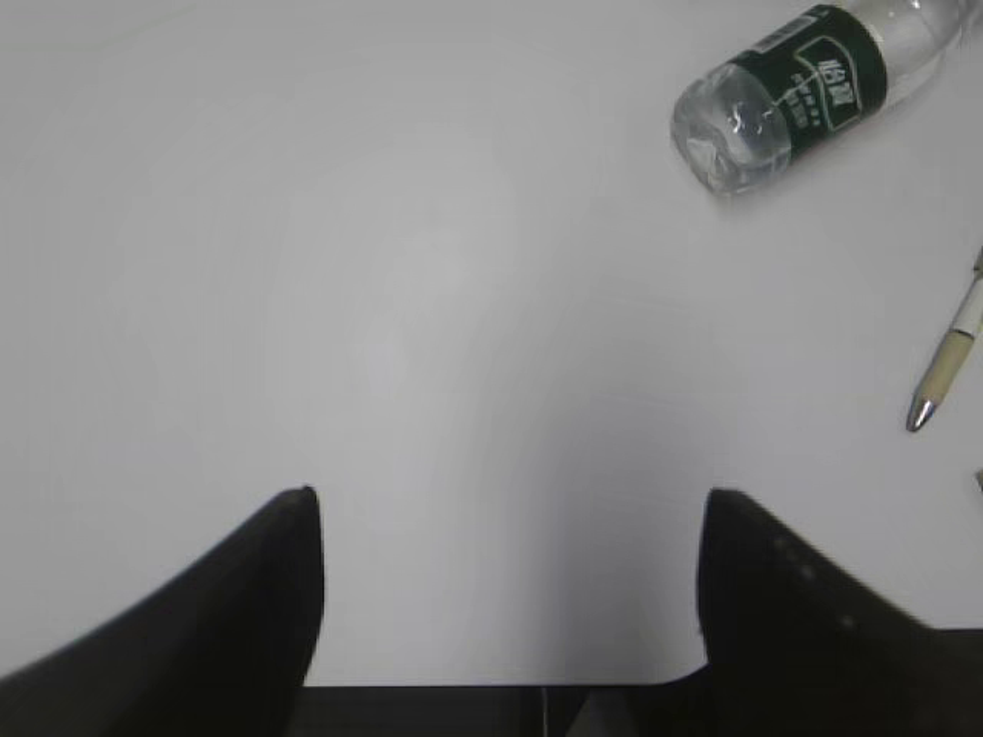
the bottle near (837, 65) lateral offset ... 14.4 cm to the right.
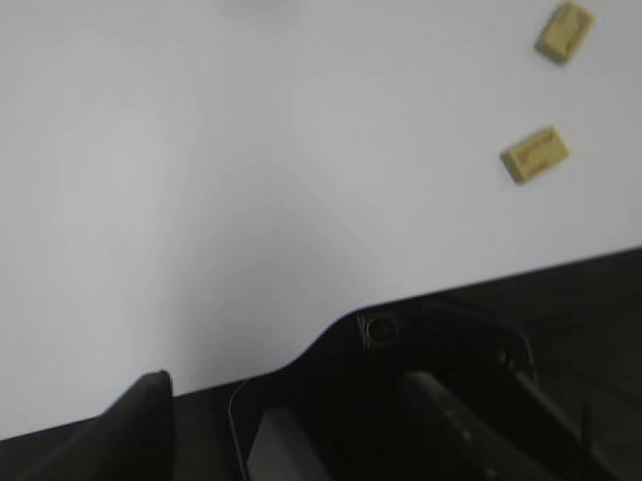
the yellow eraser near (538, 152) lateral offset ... 14.7 cm to the right.
